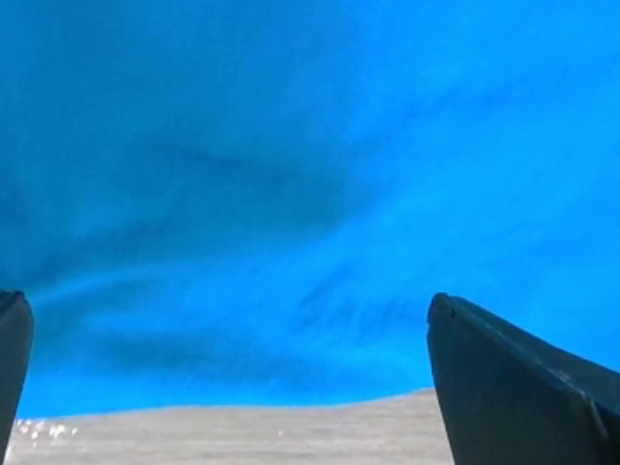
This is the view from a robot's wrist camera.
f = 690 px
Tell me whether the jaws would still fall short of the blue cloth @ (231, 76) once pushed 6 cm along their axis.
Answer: no
